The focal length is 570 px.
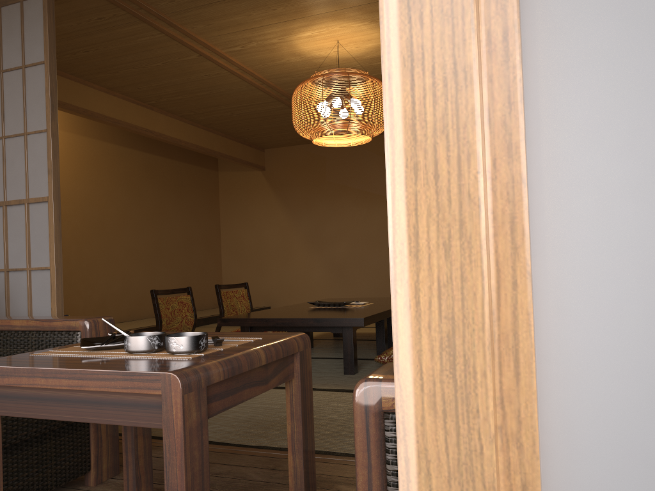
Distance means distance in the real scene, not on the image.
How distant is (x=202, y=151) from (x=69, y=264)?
2.11 metres

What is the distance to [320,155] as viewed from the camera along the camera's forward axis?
8359 mm

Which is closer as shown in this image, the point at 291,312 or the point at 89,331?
the point at 89,331

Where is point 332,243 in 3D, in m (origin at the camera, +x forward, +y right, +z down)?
(8.28, 0.08, -0.19)

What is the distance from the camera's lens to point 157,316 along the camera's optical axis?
4144 millimetres

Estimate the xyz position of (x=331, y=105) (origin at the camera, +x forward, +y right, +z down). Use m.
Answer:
(4.65, 0.03, -1.24)

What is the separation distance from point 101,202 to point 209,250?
7.50 feet

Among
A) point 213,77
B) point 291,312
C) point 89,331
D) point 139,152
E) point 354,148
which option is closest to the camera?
point 89,331

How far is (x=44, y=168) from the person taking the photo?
3.44 metres

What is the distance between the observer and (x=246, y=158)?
8.16 metres

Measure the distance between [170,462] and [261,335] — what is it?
50 cm

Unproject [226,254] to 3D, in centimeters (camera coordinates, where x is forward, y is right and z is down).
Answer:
(894, -160, -4)

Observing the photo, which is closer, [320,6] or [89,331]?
[89,331]

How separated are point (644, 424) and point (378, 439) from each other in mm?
3388

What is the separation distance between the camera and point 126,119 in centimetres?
583

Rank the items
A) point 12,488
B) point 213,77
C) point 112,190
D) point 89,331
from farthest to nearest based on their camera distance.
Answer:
point 112,190 > point 213,77 > point 89,331 > point 12,488

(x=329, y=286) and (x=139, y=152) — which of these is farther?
(x=329, y=286)

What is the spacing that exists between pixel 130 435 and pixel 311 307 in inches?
110

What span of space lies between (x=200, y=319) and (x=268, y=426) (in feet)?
15.4

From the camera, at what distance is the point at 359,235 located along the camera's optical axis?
8.14 m

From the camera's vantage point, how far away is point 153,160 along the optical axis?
24.6 feet

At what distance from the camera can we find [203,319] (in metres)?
6.97

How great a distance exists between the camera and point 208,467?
984 millimetres
